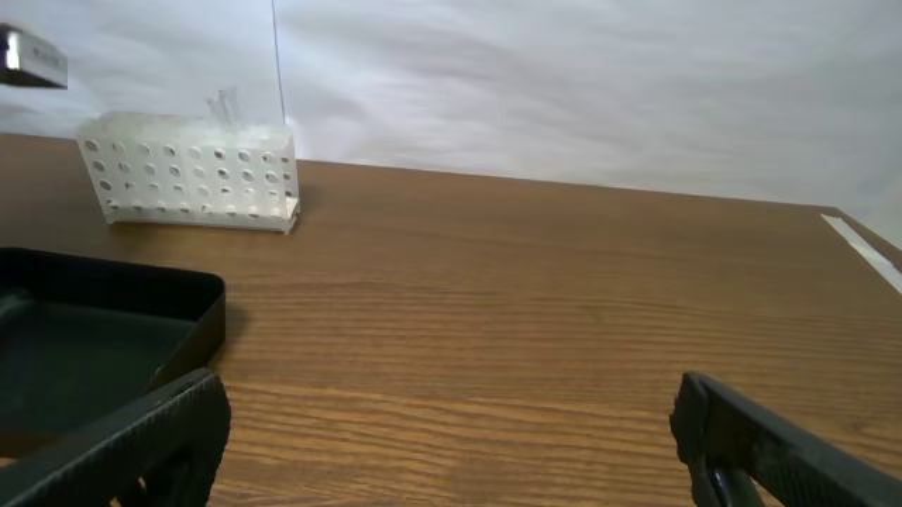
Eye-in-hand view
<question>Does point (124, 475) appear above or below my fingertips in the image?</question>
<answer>Below</answer>
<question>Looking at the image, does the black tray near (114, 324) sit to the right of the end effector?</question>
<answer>No</answer>
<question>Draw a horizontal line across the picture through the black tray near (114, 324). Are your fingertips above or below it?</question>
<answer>Below</answer>
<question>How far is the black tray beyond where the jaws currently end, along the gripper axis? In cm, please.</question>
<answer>Around 19.4 centimetres</answer>
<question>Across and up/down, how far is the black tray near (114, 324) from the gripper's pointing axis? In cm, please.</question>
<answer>24.8 centimetres left, 12.8 centimetres down</answer>
